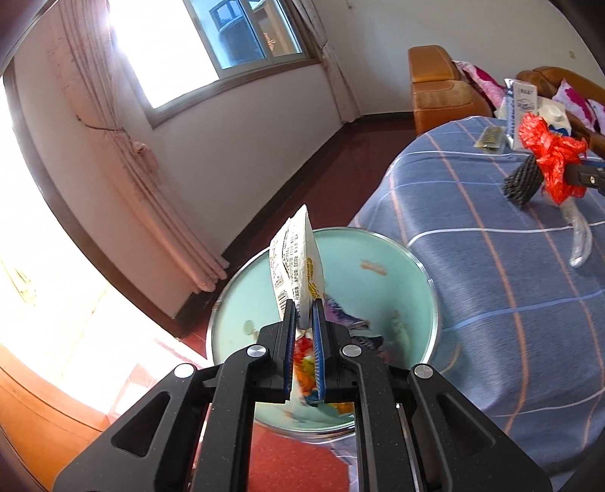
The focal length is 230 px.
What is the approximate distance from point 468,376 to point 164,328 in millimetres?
1197

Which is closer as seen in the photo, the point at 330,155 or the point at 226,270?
the point at 226,270

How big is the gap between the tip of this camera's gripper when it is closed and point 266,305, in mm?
185

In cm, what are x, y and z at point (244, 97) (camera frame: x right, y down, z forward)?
(-36.2, -93.3, 119.1)

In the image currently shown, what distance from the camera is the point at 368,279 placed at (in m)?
0.297

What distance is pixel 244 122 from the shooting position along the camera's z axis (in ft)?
4.066

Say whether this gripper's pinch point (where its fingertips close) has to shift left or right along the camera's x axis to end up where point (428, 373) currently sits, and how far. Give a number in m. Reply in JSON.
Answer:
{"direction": "right", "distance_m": 0.041}

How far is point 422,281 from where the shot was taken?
0.608 feet

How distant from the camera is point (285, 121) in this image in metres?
1.538

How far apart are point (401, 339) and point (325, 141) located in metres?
2.058

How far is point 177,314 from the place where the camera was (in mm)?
1002

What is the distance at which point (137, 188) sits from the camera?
692 mm

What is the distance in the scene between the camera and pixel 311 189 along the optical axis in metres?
1.680

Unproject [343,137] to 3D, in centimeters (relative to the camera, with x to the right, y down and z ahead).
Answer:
(43.5, -116.9, 224.6)

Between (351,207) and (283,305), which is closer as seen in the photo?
(283,305)

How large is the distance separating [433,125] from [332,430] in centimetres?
121.2

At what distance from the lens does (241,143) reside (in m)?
1.251

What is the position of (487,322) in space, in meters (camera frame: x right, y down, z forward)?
(0.130, 0.052, 0.119)

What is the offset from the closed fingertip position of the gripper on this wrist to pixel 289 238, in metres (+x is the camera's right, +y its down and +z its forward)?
(-0.008, -0.041, 0.014)

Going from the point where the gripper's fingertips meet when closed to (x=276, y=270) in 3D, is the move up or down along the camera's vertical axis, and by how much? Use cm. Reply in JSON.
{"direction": "up", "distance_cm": 2.1}

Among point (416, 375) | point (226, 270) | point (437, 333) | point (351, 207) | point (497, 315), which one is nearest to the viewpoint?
point (416, 375)

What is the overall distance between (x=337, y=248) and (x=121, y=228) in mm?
893

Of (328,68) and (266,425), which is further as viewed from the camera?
(328,68)

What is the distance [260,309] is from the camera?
296 mm

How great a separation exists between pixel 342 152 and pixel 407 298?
2.037 meters

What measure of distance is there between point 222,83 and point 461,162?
1323 millimetres

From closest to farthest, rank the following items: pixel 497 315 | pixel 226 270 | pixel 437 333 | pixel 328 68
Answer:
pixel 497 315
pixel 437 333
pixel 226 270
pixel 328 68
